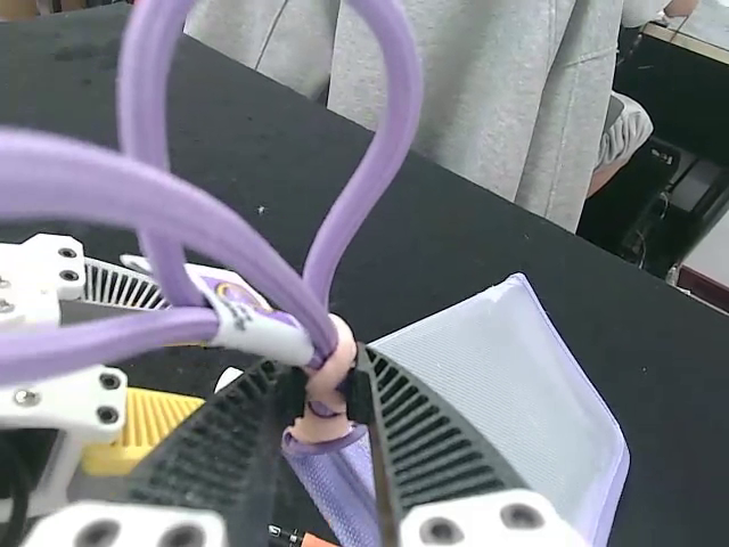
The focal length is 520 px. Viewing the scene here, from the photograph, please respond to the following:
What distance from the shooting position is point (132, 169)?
65mm

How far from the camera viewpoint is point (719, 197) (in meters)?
1.354

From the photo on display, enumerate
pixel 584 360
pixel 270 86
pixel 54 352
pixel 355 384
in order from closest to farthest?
pixel 54 352, pixel 355 384, pixel 584 360, pixel 270 86

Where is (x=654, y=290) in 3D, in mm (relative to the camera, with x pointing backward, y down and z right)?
(-391, 18, 223)

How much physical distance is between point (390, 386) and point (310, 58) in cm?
67.0

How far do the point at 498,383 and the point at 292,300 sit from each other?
242 mm

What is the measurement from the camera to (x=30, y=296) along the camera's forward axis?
0.464ft

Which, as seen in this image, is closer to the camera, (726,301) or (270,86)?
(270,86)

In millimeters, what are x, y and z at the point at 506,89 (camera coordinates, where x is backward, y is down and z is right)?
(-656, -223, 187)

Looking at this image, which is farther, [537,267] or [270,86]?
[270,86]

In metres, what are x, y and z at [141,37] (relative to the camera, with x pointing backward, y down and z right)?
(-0.077, -0.034, -0.032)

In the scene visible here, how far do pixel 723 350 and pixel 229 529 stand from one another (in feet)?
1.281

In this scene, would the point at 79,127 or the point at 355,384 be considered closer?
the point at 355,384

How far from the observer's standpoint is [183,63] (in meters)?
0.539

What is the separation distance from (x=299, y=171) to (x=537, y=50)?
379mm

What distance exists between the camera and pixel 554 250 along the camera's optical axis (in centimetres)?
40.8

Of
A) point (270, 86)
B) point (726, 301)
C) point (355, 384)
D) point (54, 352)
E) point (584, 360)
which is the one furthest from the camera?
point (726, 301)

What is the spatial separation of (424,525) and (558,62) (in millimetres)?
724

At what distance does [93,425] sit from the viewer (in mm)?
129

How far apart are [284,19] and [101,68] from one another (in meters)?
0.264

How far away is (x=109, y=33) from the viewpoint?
0.574 meters

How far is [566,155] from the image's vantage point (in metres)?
0.708

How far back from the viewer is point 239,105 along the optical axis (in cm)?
49.6
